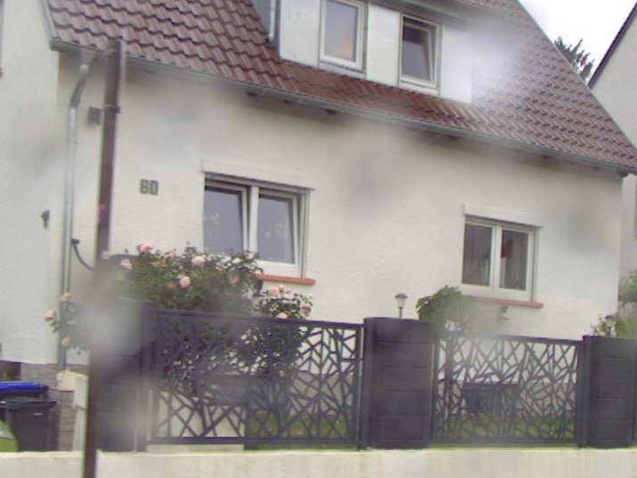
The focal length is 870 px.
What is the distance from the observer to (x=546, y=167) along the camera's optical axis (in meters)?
14.9

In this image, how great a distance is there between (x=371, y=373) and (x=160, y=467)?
2.15m

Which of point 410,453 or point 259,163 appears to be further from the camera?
point 259,163

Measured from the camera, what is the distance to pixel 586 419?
903 centimetres

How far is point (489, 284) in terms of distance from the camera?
1416 cm

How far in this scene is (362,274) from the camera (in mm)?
12646

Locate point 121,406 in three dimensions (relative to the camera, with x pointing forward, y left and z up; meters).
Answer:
(6.28, 1.45, -1.18)

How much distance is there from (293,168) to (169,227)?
6.64 ft

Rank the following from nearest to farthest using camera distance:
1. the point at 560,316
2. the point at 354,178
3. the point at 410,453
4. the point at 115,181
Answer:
the point at 410,453 → the point at 115,181 → the point at 354,178 → the point at 560,316

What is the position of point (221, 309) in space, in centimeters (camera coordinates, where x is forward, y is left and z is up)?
(800, 90, -62)

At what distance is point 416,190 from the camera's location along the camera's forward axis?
43.7 feet

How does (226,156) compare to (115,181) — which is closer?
(115,181)

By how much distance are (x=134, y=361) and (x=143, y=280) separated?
1.39 m

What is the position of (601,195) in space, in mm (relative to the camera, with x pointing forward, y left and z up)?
(15737, -4786, 653)

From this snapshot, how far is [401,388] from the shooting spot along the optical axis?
25.2ft

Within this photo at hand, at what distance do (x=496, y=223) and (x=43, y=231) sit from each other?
7418 millimetres

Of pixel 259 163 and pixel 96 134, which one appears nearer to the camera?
pixel 96 134

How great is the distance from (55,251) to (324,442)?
4146 millimetres

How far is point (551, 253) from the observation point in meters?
14.9

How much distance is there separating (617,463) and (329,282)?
4568 millimetres

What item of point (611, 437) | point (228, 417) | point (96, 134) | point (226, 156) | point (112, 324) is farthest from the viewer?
point (226, 156)

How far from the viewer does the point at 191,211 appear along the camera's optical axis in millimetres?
11107

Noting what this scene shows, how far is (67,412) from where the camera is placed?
9.15m
